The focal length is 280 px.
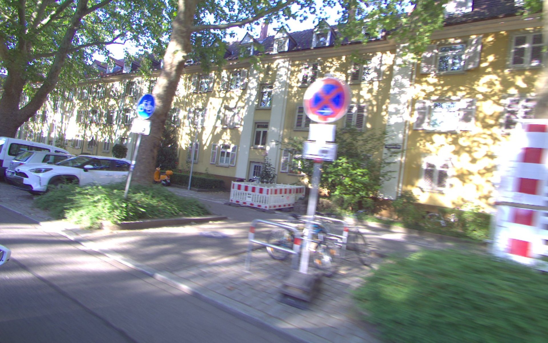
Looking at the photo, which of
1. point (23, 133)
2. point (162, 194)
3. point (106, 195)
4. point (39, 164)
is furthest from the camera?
point (23, 133)

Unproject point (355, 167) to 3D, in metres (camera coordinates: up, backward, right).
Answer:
(0.58, -14.37, 4.11)

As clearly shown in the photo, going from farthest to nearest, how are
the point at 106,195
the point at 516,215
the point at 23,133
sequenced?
the point at 23,133
the point at 106,195
the point at 516,215

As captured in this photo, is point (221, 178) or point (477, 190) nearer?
point (477, 190)

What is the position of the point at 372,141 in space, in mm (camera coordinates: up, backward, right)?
(1741, -13512, 4642)

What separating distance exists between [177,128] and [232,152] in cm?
502

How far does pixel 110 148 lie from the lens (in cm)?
3071

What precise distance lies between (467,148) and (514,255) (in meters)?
12.1

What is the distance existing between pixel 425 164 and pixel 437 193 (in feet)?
5.08

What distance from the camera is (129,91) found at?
2990 cm

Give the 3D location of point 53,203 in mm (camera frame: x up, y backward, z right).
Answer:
(-593, -7063, -5553)

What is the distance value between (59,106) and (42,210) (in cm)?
3924

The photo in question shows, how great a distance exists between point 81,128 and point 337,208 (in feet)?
114

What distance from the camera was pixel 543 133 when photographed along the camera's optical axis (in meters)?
3.68

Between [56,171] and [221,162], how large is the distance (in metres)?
14.4

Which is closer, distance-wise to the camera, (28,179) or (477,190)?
(28,179)

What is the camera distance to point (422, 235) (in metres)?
11.5

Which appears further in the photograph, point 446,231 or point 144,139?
point 446,231

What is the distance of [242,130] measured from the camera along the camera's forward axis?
21.6m

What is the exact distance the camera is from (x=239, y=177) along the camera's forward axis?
69.7 feet

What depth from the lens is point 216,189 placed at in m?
19.9

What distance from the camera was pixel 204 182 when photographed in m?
19.0

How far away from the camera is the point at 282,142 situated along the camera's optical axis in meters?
19.7
